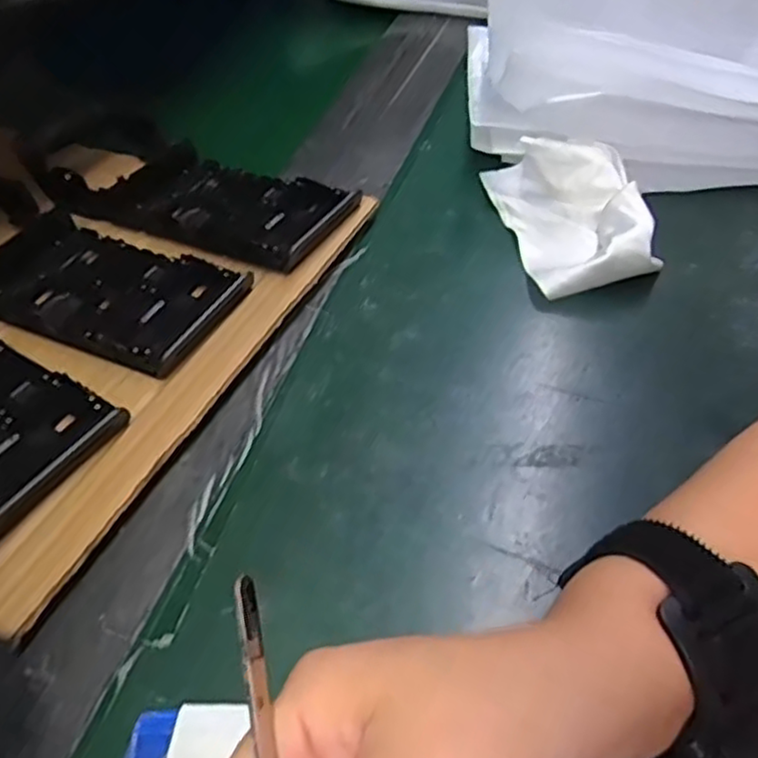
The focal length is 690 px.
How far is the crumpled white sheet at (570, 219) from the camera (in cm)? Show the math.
Edge pixels: (531, 137), (606, 286)
Real size ≈ 10.4 cm
Size in the image = √((606 - 531)² + (286 - 137)²) = 167 px
Depth = focal length × real size / size in the image = 690 × 10.4 / 167 = 43.0 cm
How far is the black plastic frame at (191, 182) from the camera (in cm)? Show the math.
Edge pixels: (25, 141), (333, 231)
Real size ≈ 20.6 cm
Size in the image = √((333 - 25)² + (231 - 141)²) = 321 px
Depth = focal length × real size / size in the image = 690 × 20.6 / 321 = 44.3 cm
